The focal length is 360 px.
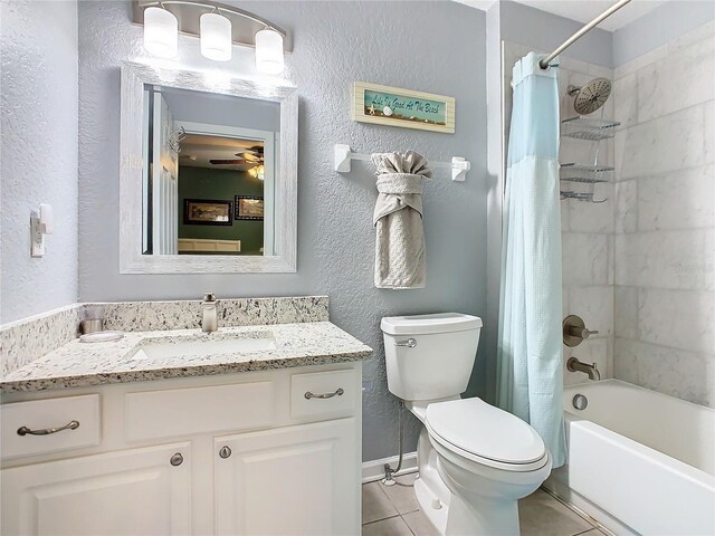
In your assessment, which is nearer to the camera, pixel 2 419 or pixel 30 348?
pixel 2 419

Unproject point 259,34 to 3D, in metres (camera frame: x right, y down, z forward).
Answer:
(-0.40, -0.96, 1.48)

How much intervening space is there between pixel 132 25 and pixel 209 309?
1144mm

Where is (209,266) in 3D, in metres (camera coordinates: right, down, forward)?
(-0.61, -0.01, 1.49)

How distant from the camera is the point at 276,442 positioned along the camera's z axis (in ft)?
3.43

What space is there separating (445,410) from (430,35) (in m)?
1.79

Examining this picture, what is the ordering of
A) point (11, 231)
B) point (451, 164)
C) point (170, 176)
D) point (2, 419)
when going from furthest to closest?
point (451, 164) → point (170, 176) → point (11, 231) → point (2, 419)

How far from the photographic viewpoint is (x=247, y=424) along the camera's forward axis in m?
1.02

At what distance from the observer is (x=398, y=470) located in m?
1.76

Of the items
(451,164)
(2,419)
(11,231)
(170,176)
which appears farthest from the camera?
(451,164)

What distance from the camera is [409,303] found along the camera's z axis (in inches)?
71.1

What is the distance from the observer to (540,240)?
1.58 metres

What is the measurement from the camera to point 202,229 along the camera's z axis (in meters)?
1.48

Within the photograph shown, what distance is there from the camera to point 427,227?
5.97ft

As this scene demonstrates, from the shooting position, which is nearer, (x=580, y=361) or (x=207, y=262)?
(x=207, y=262)

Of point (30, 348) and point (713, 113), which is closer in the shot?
point (30, 348)

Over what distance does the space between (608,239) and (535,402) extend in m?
1.14

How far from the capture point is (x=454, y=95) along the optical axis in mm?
1865

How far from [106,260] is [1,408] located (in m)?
0.67

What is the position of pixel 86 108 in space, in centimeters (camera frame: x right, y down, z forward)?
(-101, -60, 134)

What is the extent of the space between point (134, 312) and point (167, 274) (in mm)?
182

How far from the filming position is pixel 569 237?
1.99m

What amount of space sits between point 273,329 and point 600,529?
153 centimetres
